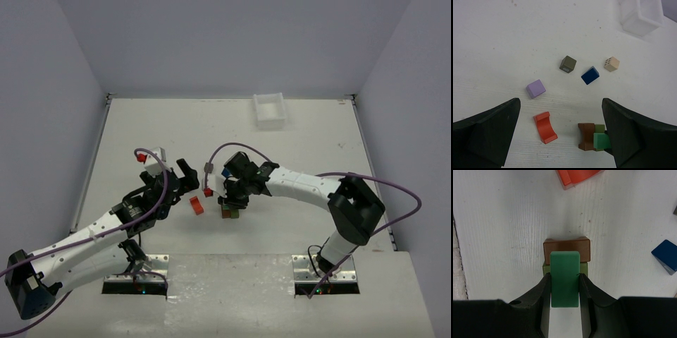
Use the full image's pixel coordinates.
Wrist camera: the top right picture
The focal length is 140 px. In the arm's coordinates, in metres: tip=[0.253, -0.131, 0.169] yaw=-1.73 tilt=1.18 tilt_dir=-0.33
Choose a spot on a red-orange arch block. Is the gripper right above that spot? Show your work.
Red-orange arch block: at (545, 127)
Spot straight below the gripper: (534, 117)
Offset right in the image ≈ 0.027 m
Offset up in the image ≈ -0.021 m
Image right, in the arm's axes = (cos(yaw), sin(yaw)) = (cos(-1.73), sin(-1.73)) = (-0.159, -0.987)
Image up, in the arm's axes = (-sin(yaw), cos(yaw)) = (0.987, -0.159)
Move = offset right × image right + offset up × image up = 0.027 × (-0.159, -0.987) + (-0.021) × (0.987, -0.159) = (-0.025, -0.023) m
New position = tip + move = (0.253, -0.131) + (-0.025, -0.023) = (0.228, -0.154) m
Distance to move = √((-0.025)² + (-0.023)²) = 0.034 m
Lined up (within 0.02 m)? 0.034 ≥ 0.02, so no
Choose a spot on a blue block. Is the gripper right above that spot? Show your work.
Blue block: at (590, 75)
Spot straight below the gripper: (534, 117)
Offset right in the image ≈ 0.140 m
Offset up in the image ≈ 0.113 m
Image right, in the arm's axes = (cos(yaw), sin(yaw)) = (cos(-1.73), sin(-1.73)) = (-0.159, -0.987)
Image up, in the arm's axes = (-sin(yaw), cos(yaw)) = (0.987, -0.159)
Move = offset right × image right + offset up × image up = 0.140 × (-0.159, -0.987) + 0.113 × (0.987, -0.159) = (0.089, -0.156) m
New position = tip + move = (0.253, -0.131) + (0.089, -0.156) = (0.342, -0.287) m
Distance to move = √(0.089² + (-0.156)²) = 0.180 m
Lined up (within 0.02 m)? 0.180 ≥ 0.02, so no
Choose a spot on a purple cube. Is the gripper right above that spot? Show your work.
Purple cube: at (536, 88)
Spot straight below the gripper: (534, 117)
Offset right in the image ≈ -0.003 m
Offset up in the image ≈ 0.056 m
Image right, in the arm's axes = (cos(yaw), sin(yaw)) = (cos(-1.73), sin(-1.73)) = (-0.159, -0.987)
Image up, in the arm's axes = (-sin(yaw), cos(yaw)) = (0.987, -0.159)
Move = offset right × image right + offset up × image up = -0.003 × (-0.159, -0.987) + 0.056 × (0.987, -0.159) = (0.056, -0.006) m
New position = tip + move = (0.253, -0.131) + (0.056, -0.006) = (0.309, -0.137) m
Distance to move = √(0.056² + (-0.006)²) = 0.056 m
Lined up (within 0.02 m)? 0.056 ≥ 0.02, so no
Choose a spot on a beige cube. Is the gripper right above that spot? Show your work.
Beige cube: at (611, 64)
Spot straight below the gripper: (534, 117)
Offset right in the image ≈ 0.203 m
Offset up in the image ≈ 0.151 m
Image right, in the arm's axes = (cos(yaw), sin(yaw)) = (cos(-1.73), sin(-1.73)) = (-0.159, -0.987)
Image up, in the arm's axes = (-sin(yaw), cos(yaw)) = (0.987, -0.159)
Move = offset right × image right + offset up × image up = 0.203 × (-0.159, -0.987) + 0.151 × (0.987, -0.159) = (0.117, -0.224) m
New position = tip + move = (0.253, -0.131) + (0.117, -0.224) = (0.370, -0.355) m
Distance to move = √(0.117² + (-0.224)²) = 0.253 m
Lined up (within 0.02 m)? 0.253 ≥ 0.02, so no
